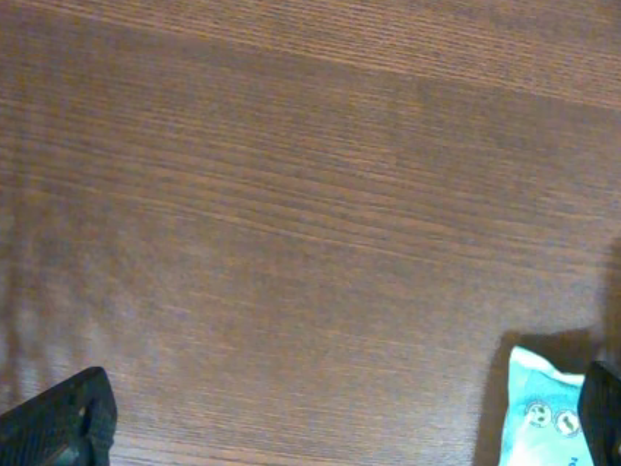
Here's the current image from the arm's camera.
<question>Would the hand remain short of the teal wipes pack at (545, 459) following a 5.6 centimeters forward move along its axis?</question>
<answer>yes</answer>
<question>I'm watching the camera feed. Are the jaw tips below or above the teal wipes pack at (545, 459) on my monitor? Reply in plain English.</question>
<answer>The jaw tips appear above the teal wipes pack at (545, 459) in the camera image.</answer>
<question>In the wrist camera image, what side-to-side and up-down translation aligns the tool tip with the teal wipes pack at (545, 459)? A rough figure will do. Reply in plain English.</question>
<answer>Just 11 centimeters to the right and 16 centimeters down.</answer>
